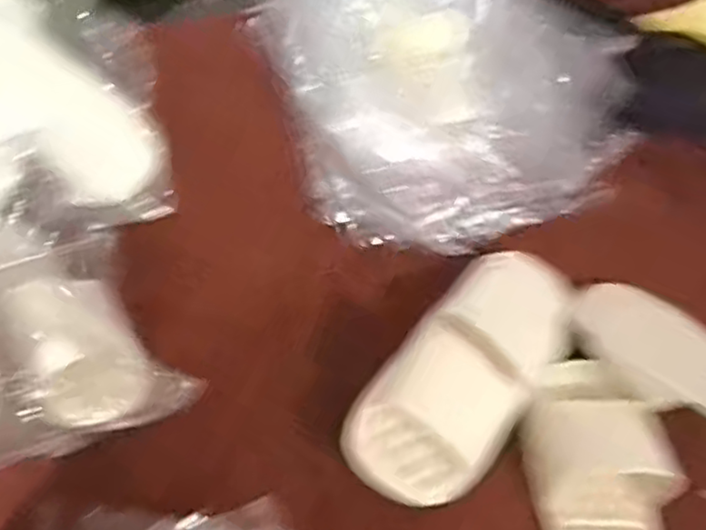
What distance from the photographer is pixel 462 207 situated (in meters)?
0.763

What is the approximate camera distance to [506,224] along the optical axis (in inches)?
30.29

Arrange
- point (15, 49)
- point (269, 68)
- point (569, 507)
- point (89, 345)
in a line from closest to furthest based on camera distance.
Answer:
point (89, 345)
point (569, 507)
point (15, 49)
point (269, 68)

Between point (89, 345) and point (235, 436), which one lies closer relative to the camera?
point (89, 345)

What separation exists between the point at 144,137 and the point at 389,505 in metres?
0.424

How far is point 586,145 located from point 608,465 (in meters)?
0.339

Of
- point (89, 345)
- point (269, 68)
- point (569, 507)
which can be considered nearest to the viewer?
point (89, 345)

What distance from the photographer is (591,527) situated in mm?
594

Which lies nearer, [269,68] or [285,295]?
[285,295]

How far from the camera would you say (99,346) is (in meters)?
0.544

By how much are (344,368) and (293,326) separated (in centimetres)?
6.2

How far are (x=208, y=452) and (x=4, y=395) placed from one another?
206 mm

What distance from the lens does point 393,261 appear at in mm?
705

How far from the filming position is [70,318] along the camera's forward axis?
0.541 metres

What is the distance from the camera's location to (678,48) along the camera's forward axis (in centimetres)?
87.8

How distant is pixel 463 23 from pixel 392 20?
9.4cm

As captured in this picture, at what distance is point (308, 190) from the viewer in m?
0.725

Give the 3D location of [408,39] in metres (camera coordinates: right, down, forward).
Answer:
(0.061, -0.269, 0.828)

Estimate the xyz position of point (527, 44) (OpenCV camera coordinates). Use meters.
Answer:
(0.192, -0.251, 0.807)

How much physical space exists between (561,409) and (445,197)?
24.9 cm

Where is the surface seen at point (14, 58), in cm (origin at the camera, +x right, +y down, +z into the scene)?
(-35.2, -21.4, 66.3)

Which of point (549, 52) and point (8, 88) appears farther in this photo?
point (549, 52)

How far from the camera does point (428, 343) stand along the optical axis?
0.618 metres
